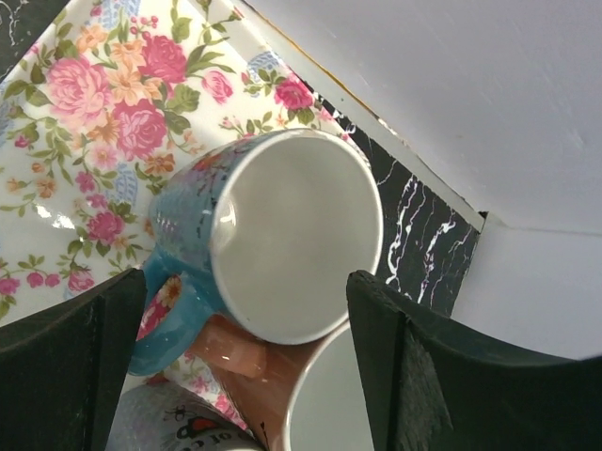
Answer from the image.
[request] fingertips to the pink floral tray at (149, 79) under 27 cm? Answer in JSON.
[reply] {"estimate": true}
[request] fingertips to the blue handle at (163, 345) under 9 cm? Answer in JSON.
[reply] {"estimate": true}
